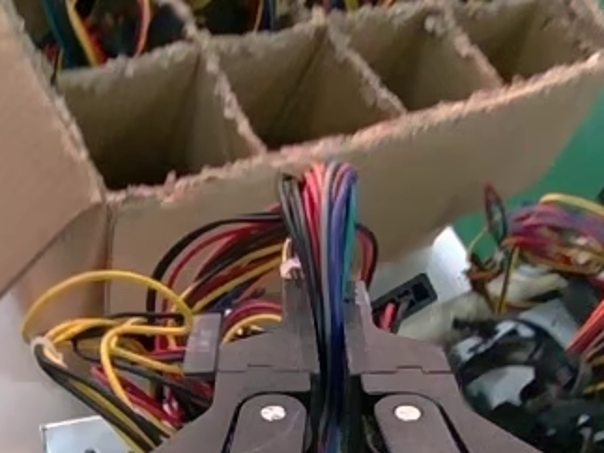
Judging by eye, the surface at x=348, y=122 is twenty inches from the camera.
Measured in 3D, the distance from the surface at x=348, y=122 to the surface at x=81, y=148 is eight inches.
Comparing the surface at x=253, y=452 with the surface at x=315, y=79, the nearer to the camera is the surface at x=253, y=452.
